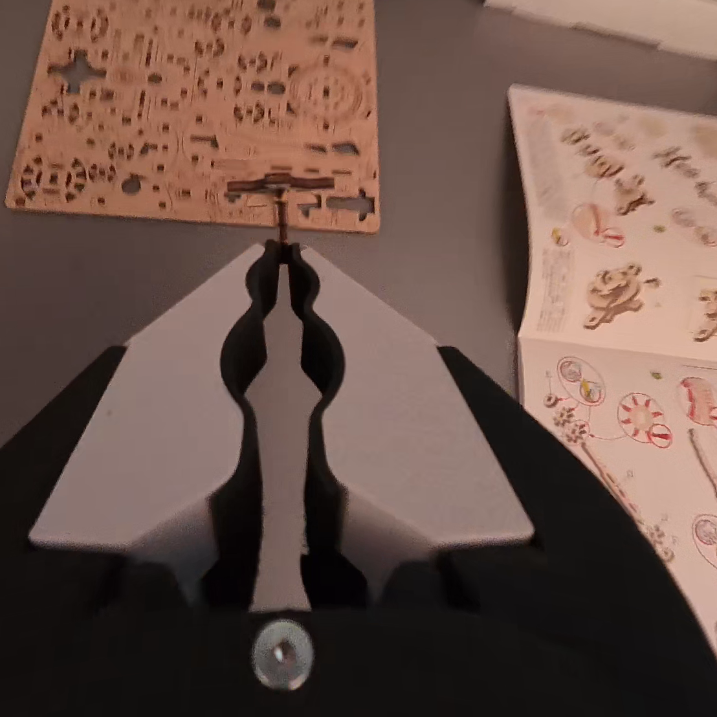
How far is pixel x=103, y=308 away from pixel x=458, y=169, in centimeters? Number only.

19.3

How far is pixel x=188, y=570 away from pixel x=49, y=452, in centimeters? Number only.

2.6

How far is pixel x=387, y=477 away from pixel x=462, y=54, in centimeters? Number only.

29.7

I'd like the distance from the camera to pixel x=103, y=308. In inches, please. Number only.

8.8

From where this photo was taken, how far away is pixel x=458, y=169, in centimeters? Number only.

27.5

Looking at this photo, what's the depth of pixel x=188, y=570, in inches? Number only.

2.9

